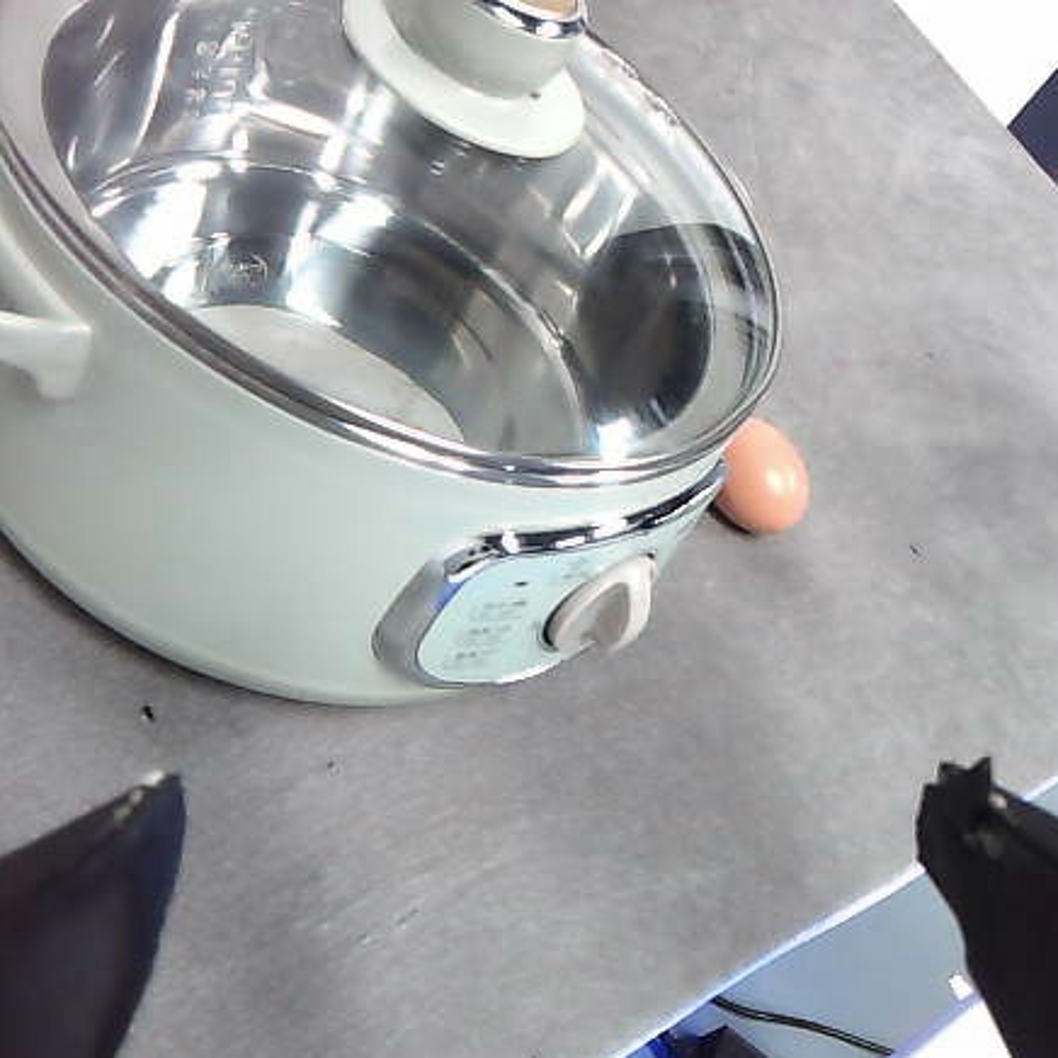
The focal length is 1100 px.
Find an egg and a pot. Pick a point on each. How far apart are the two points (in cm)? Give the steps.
Egg: pixel (760, 476), depth ≈ 50.2 cm
Pot: pixel (253, 486), depth ≈ 26.2 cm
Difference across the image ≈ 16.6 cm
Depth difference = 50.2 - 26.2 = 24.0 cm
Distance = √(difference across the image² + depth difference²) = √(16.6² + 24.0²) = 29.2 cm
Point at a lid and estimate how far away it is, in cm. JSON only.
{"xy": [399, 219], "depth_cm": 40.4}
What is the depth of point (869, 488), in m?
0.588
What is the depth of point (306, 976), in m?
0.314
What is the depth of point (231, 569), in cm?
28.4
